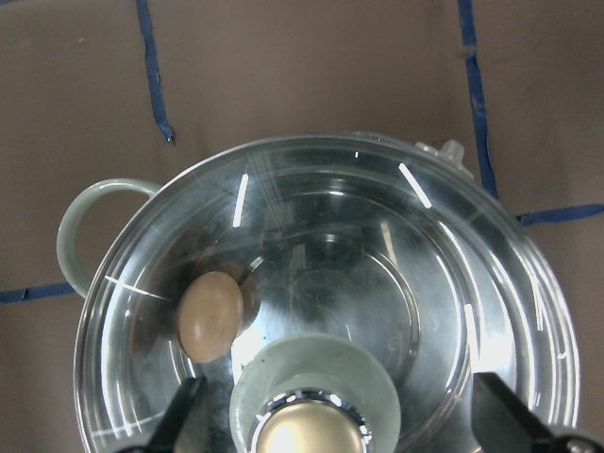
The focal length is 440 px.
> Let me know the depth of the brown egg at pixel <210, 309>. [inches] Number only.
10.8
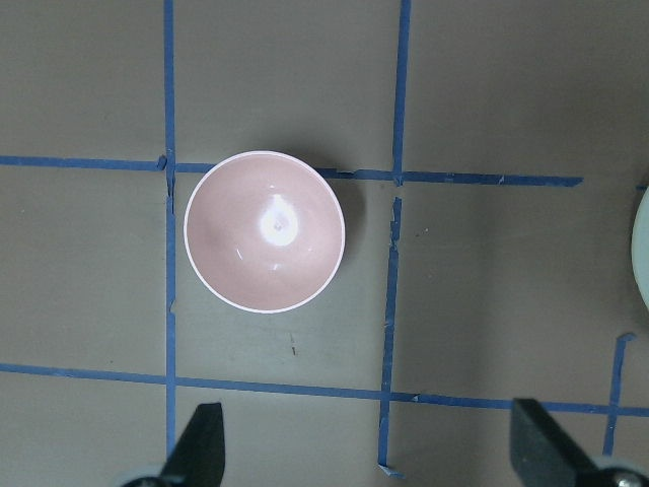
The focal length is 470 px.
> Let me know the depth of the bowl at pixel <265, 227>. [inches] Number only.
19.4
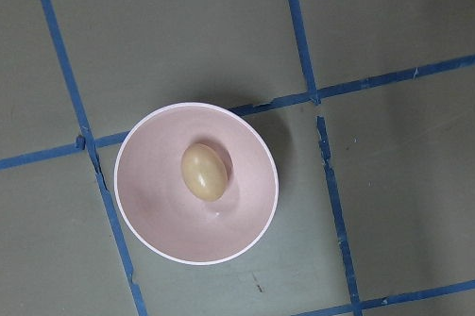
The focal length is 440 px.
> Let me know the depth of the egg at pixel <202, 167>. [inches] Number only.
16.7
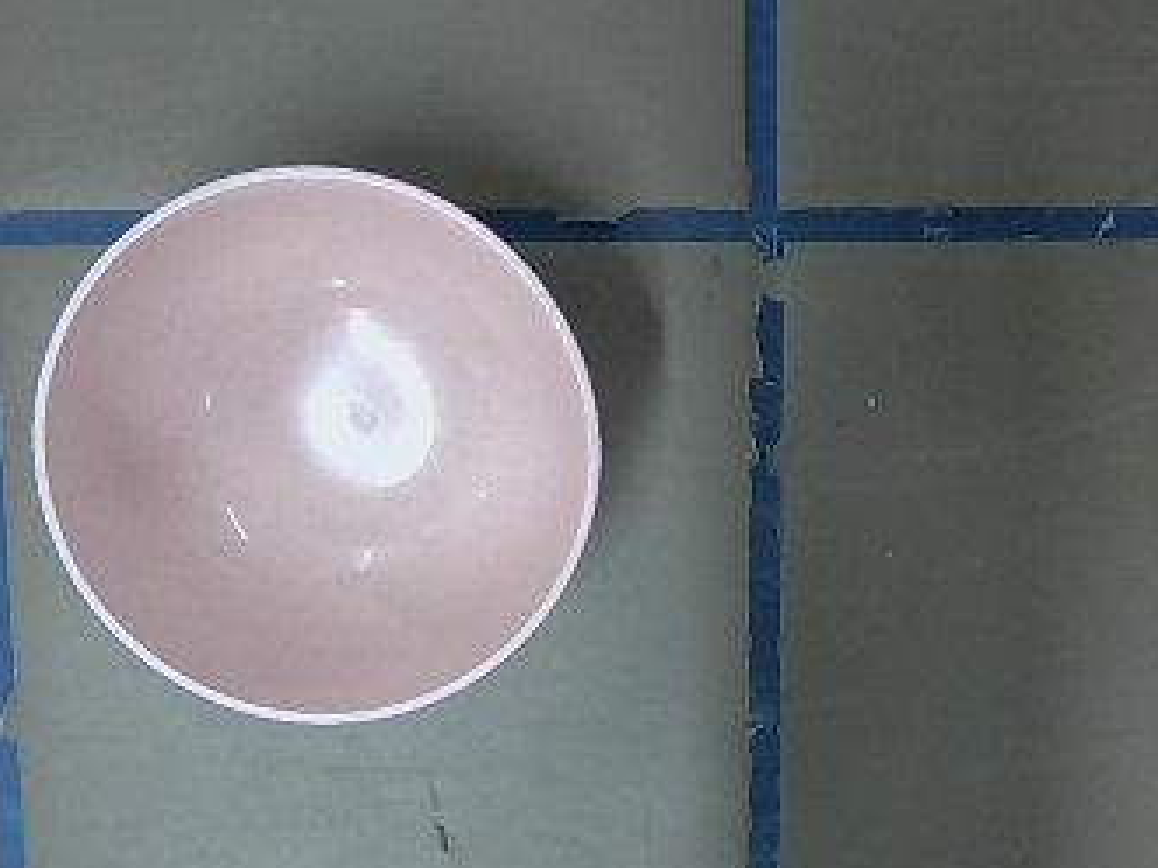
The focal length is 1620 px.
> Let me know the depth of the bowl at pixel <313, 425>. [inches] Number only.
19.3
